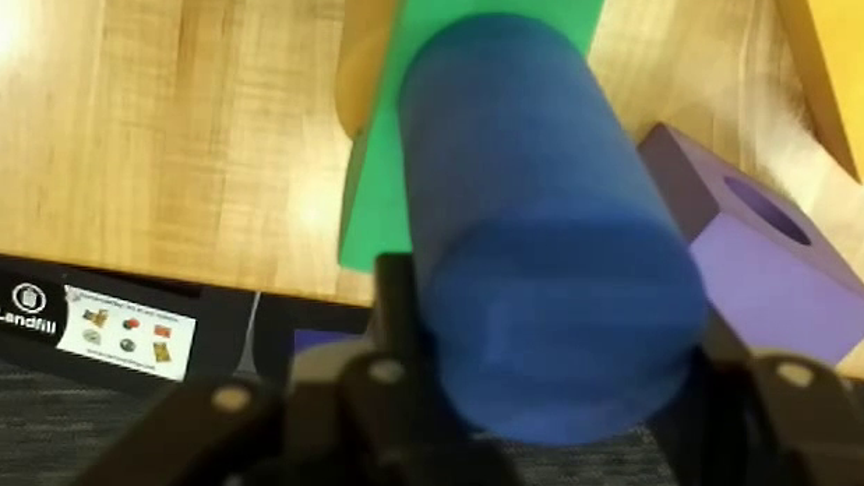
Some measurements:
A grasp on the blue cylinder requires a jaw opening of about 36 mm.
A straight line from the holed block located at (x=787, y=293) to the blue cylinder located at (x=564, y=307) would be 245 mm long.
